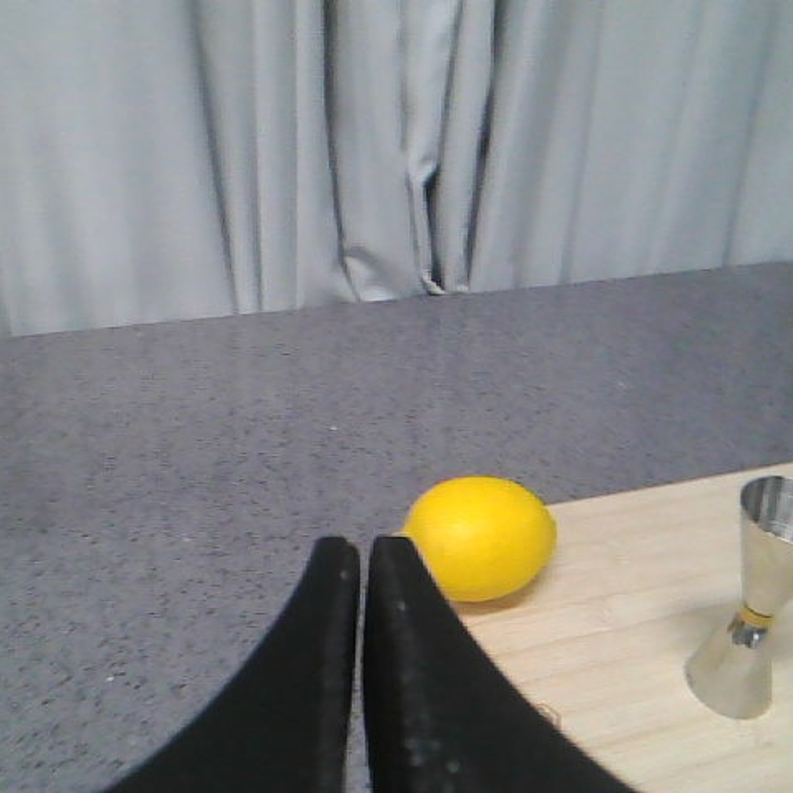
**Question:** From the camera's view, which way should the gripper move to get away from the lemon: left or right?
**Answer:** Left.

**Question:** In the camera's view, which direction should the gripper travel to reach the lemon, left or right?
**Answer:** Right.

